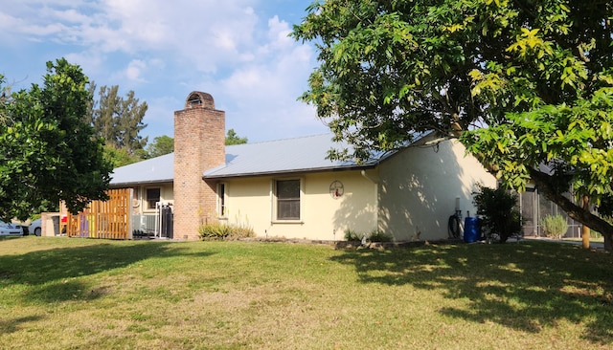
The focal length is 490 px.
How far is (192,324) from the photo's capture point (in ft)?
21.2

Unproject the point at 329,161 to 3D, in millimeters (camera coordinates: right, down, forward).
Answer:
(762, -470, 16438)

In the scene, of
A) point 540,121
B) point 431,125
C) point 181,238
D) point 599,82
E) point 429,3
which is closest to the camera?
point 540,121

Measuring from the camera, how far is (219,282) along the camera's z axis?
9.34 meters

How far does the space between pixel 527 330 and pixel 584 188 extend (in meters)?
1.99

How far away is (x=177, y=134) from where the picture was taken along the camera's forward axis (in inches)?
803

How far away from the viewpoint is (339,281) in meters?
9.46

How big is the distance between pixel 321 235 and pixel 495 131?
1120 centimetres

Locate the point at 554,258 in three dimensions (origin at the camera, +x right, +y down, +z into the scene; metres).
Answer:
(6.44, 2.18, 12.62)

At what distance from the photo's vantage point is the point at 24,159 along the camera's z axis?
9008mm

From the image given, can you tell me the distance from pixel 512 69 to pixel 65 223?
24660mm

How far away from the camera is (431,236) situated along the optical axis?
57.2ft

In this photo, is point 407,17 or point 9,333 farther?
point 407,17

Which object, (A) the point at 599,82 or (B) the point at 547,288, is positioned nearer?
(A) the point at 599,82

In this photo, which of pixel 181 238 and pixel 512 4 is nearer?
pixel 512 4

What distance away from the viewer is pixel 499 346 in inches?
217

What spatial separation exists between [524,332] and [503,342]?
23.2 inches

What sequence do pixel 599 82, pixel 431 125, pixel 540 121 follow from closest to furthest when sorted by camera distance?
pixel 540 121
pixel 599 82
pixel 431 125

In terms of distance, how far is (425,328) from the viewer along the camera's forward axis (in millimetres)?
6242

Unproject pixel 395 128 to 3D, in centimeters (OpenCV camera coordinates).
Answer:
(183, -96, 1002)

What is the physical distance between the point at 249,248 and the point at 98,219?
10541mm

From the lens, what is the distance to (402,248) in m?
15.4

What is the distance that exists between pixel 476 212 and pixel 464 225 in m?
0.80
